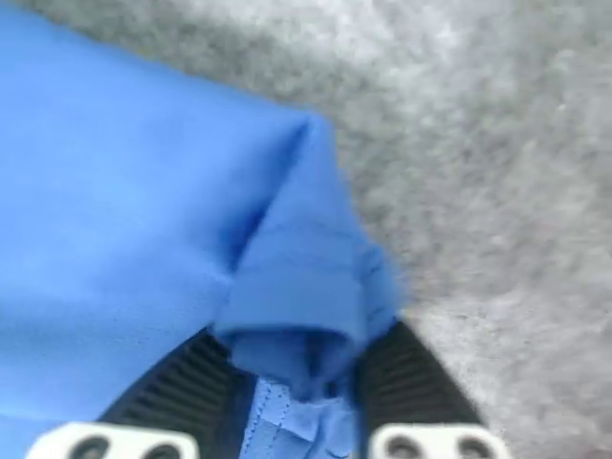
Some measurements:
<question>Between the blue shirt at pixel (144,211) and the surface at (446,269), what's the distance (meters)? Tell me briefly.</question>
<answer>About 0.073 metres apart.</answer>
<question>Find out if the blue shirt at pixel (144,211) is farther than 0.04 metres from the camera</question>
<answer>Yep.</answer>
<question>Quick check: how far is the surface at (558,122) from the surface at (438,32) (meters)? Tell me briefly.</question>
<answer>roughly 0.032 metres</answer>
<question>Work out how far the surface at (372,102) is from the camera's viewpoint. In meters, please. Tell me briefly.</question>
<answer>Estimated at 0.090 metres.</answer>
<question>How far is the surface at (289,101) from the surface at (372,102) (meters)? Tell me briefly.</question>
<answer>Estimated: 0.017 metres.</answer>
<question>How far is the surface at (369,115) from where the picture was taken (meters)? Tell me briefly.</question>
<answer>0.091 metres from the camera.</answer>
